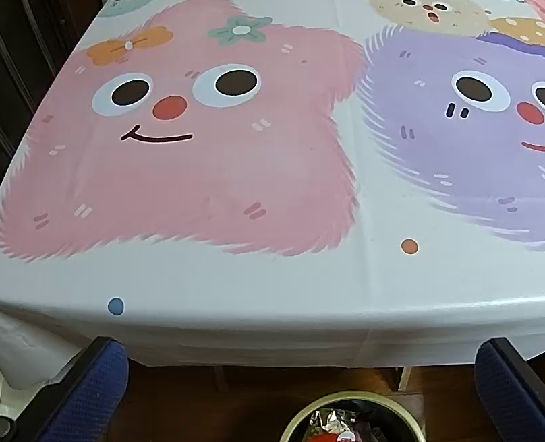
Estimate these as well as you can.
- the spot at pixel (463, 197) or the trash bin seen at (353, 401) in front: the spot at pixel (463, 197)
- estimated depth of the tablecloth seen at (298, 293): 27.8 centimeters
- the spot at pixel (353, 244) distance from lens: 29.6 centimeters
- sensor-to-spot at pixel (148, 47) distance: 45.1 centimeters
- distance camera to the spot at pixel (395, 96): 38.0 centimeters
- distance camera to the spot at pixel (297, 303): 27.4 centimeters
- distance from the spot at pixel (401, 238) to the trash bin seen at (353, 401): 43.4 centimeters
